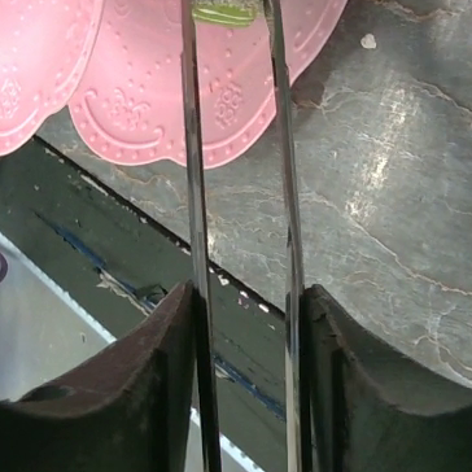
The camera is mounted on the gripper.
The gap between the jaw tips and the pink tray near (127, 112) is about 19.8 centimetres.
